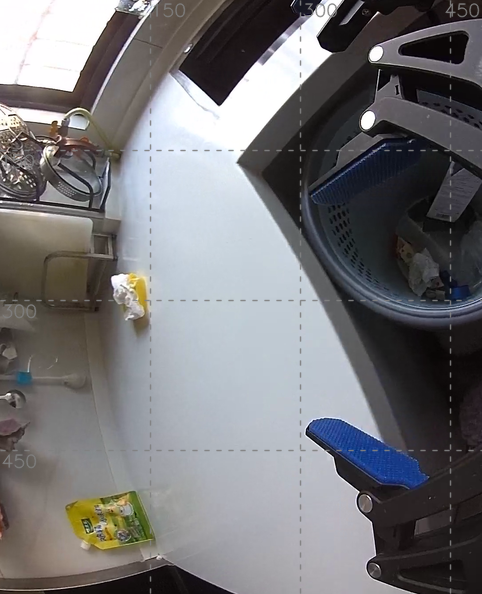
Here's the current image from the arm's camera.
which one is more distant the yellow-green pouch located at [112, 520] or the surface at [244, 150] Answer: The yellow-green pouch located at [112, 520]
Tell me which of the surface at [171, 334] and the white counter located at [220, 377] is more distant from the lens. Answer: The surface at [171, 334]
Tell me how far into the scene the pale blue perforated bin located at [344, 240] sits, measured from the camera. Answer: About 0.298m
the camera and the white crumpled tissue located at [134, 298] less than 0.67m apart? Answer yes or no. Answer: Yes
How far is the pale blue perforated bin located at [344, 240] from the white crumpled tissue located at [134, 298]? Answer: About 0.308m
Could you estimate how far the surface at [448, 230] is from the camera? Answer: About 0.332m
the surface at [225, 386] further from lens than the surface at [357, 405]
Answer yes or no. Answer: Yes
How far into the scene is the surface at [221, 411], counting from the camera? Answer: About 0.254m
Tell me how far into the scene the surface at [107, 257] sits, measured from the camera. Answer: About 0.542m
